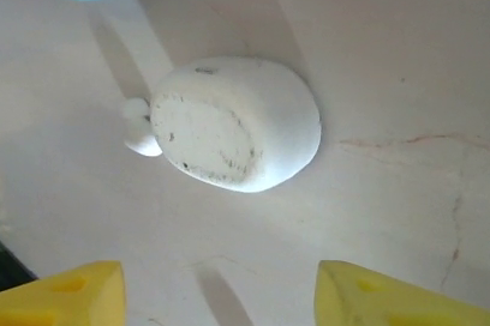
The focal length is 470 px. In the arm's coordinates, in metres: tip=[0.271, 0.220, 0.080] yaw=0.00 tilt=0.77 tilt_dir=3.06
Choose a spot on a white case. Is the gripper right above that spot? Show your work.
White case: at (234, 122)
Where the gripper would land: (379, 165)
Gap right in the image ≈ -0.031 m
Gap up in the image ≈ 0.013 m
Image right, in the arm's axes = (cos(yaw), sin(yaw)) = (cos(0.00), sin(0.00)) = (1.000, 0.000)
Image up, in the arm's axes = (-sin(yaw), cos(yaw)) = (0.000, 1.000)
Move = gap right × image right + gap up × image up = -0.031 × (1.000, 0.000) + 0.013 × (0.000, 1.000) = (-0.031, 0.013) m
New position = tip + move = (0.271, 0.220) + (-0.031, 0.013) = (0.240, 0.233) m
Distance to move = √((-0.031)² + 0.013²) = 0.034 m
Lined up (within 0.02 m)? 0.034 ≥ 0.02, so no
